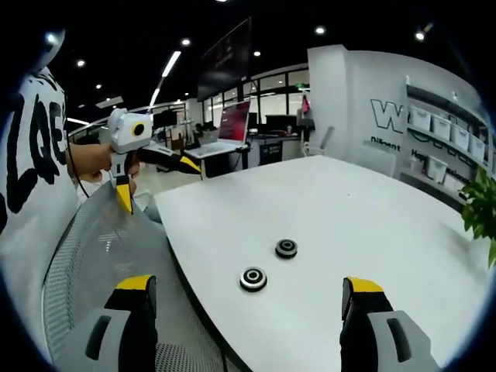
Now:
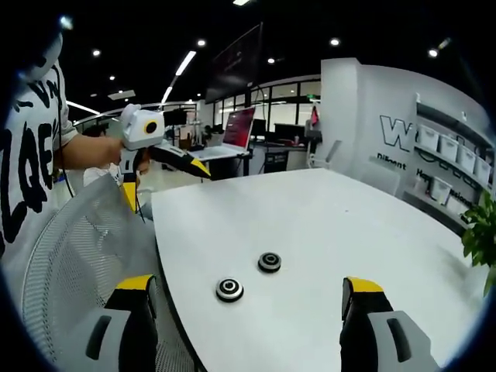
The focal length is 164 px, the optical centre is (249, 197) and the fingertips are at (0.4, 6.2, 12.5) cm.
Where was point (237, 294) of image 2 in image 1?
[261, 283]
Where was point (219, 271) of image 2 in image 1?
[240, 262]
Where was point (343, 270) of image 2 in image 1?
[354, 252]
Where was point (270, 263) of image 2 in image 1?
[287, 249]
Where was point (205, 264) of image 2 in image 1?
[224, 257]
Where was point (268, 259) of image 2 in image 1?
[285, 245]
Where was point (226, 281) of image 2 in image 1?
[250, 271]
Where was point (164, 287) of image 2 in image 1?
[183, 283]
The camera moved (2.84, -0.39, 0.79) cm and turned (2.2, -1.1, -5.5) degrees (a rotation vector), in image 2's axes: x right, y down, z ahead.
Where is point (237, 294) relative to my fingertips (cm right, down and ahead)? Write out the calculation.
In image 1: (261, 283)
Lens distortion: too large to triangulate
Estimated depth ≈ 21.9 cm
Right of the camera ≈ -1.9 cm
Down from the camera ≈ 14.7 cm
Offset = (right, down, depth) - fingertips = (-1.9, 14.7, 21.9) - (0.4, 6.2, 12.5) = (-2.3, 8.5, 9.4) cm
Between the fingers? no
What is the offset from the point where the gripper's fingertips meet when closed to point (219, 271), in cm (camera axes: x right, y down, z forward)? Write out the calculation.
In image 1: (240, 262)
Lens distortion: too large to triangulate
Estimated depth ≈ 27.8 cm
Right of the camera ≈ -5.5 cm
Down from the camera ≈ 13.6 cm
Offset = (right, down, depth) - fingertips = (-5.5, 13.6, 27.8) - (0.4, 6.2, 12.5) = (-5.9, 7.4, 15.3) cm
Between the fingers? no
